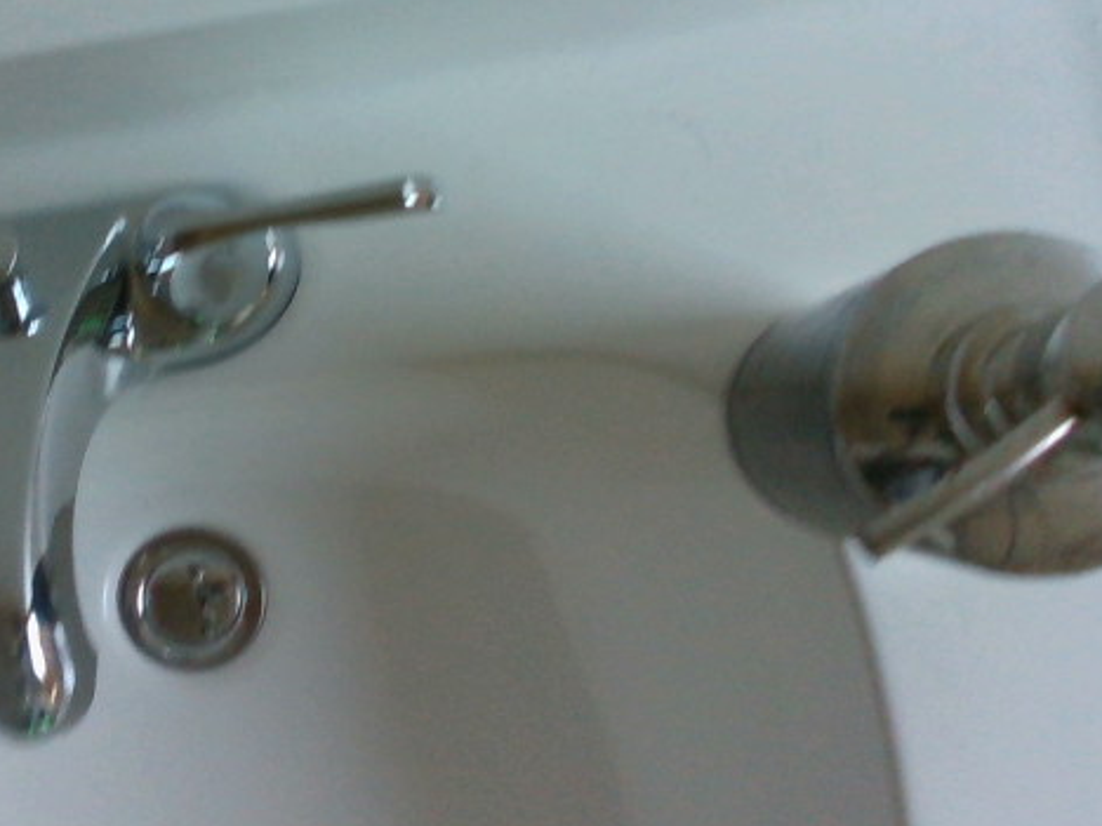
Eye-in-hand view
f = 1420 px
The drain @ 191,587 is at a depth of 37.5 cm.
A grasp on the drain @ 191,587 requires a jaw opening of about 3.6 cm.
